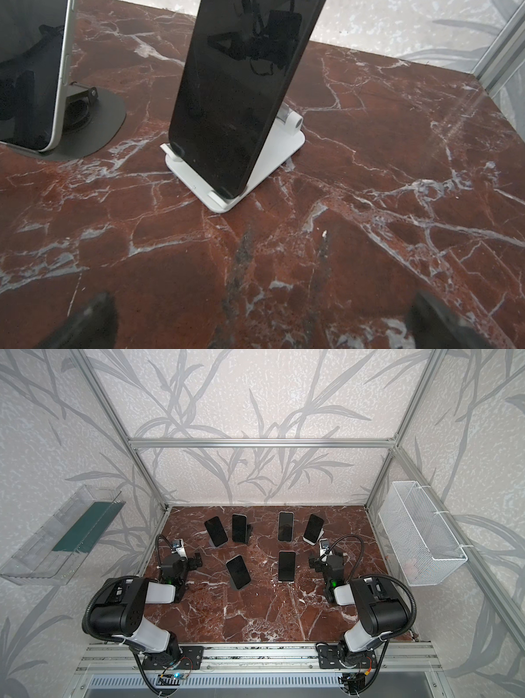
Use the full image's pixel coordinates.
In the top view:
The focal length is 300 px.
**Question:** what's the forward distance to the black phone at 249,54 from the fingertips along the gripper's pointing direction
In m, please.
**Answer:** 0.10 m

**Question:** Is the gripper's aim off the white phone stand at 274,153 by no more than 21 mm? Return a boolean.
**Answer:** False

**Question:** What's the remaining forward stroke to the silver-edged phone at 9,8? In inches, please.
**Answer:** 5 in

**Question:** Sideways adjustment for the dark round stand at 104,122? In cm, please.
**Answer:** 12 cm left

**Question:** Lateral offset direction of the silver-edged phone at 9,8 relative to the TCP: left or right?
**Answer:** Left

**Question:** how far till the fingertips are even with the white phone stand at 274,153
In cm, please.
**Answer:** 15 cm

